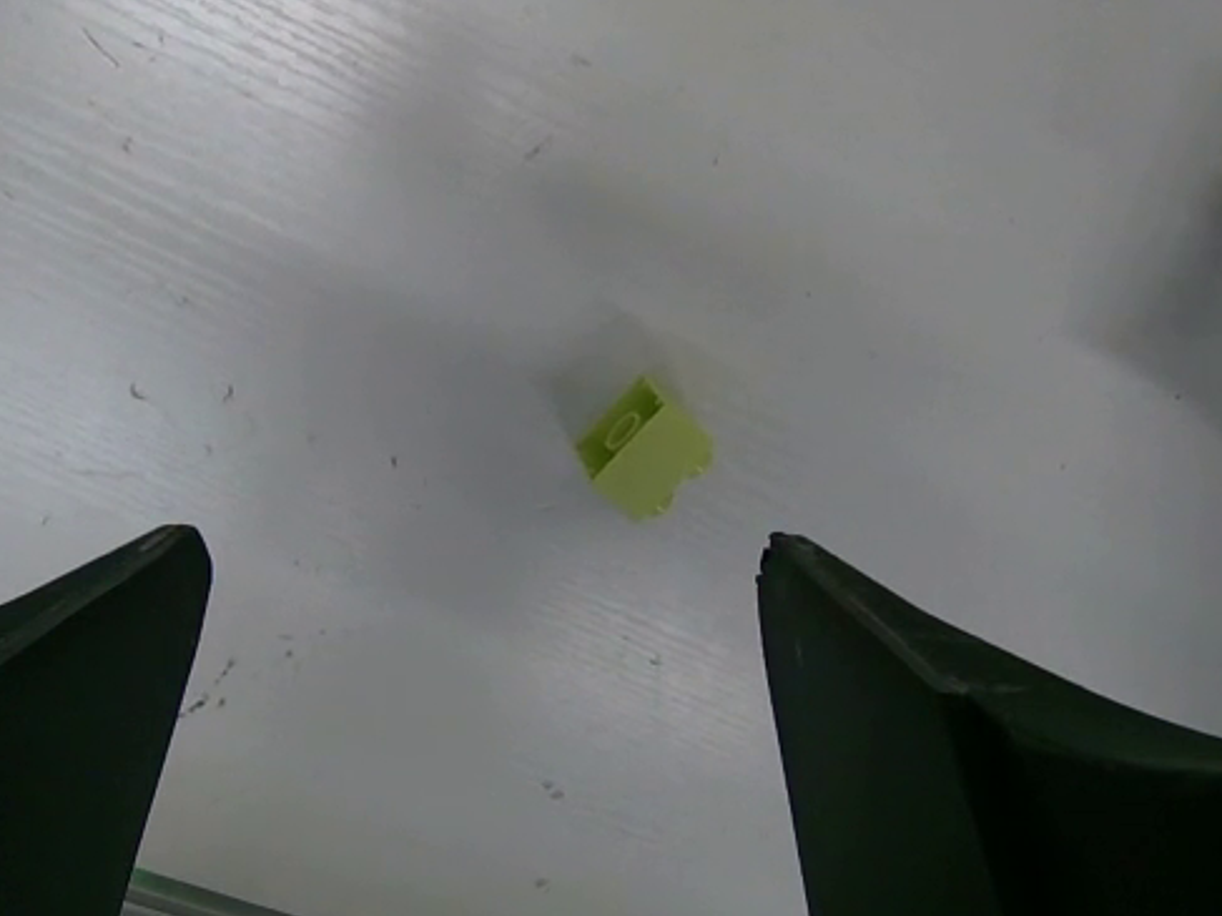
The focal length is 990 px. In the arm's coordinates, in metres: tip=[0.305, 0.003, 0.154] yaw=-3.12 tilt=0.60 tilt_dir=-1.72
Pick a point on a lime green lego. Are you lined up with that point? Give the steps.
Lime green lego: at (643, 447)
Going straight down, the gripper lands at: (431, 358)
Offset right in the picture ≈ 0.056 m
Offset up in the picture ≈ -0.019 m
Picture right, in the arm's axes = (cos(yaw), sin(yaw)) = (cos(-3.12), sin(-3.12)) = (-1.000, -0.022)
Picture up, in the arm's axes = (-sin(yaw), cos(yaw)) = (0.022, -1.000)
Move = offset right × picture right + offset up × picture up = 0.056 × (-1.000, -0.022) + (-0.019) × (0.022, -1.000) = (-0.056, 0.018) m
New position = tip + move = (0.305, 0.003) + (-0.056, 0.018) = (0.249, 0.021) m
Distance to move = √((-0.056)² + 0.018²) = 0.059 m
Lined up (within 0.02 m)? 0.059 ≥ 0.02, so no
